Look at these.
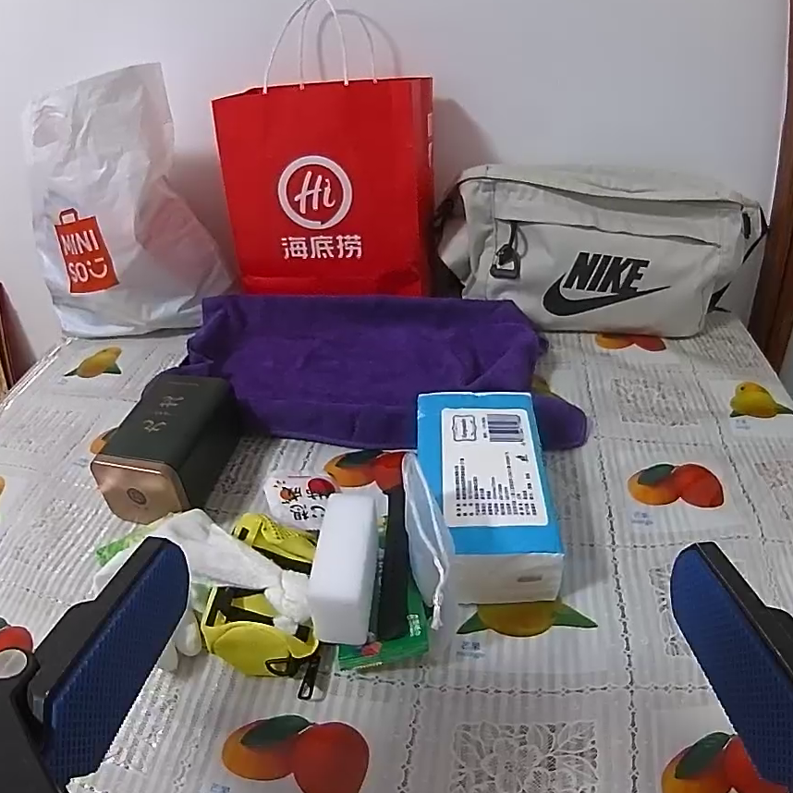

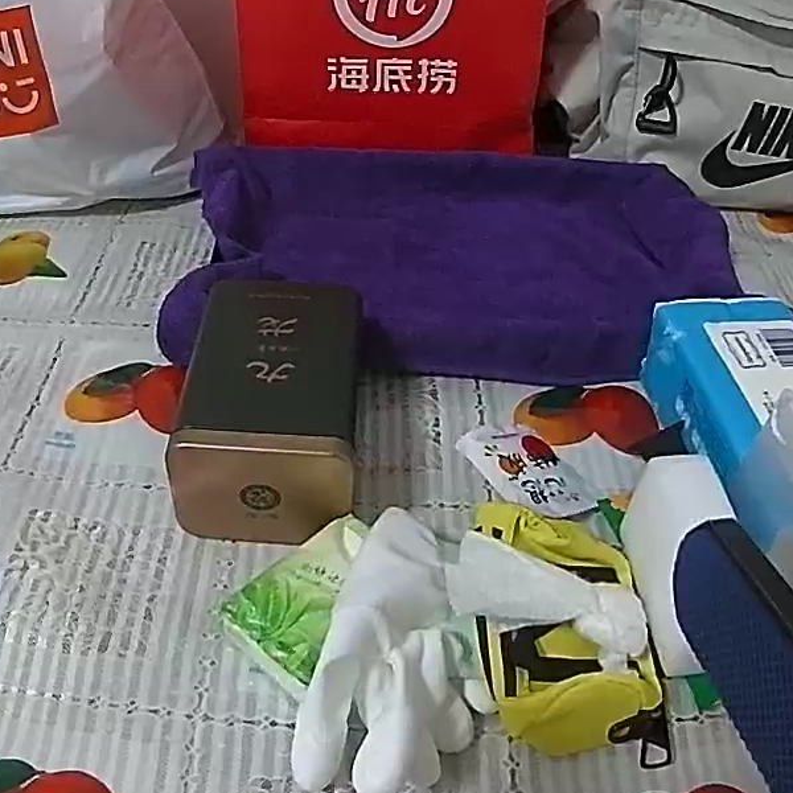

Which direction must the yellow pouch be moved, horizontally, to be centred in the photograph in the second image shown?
Left
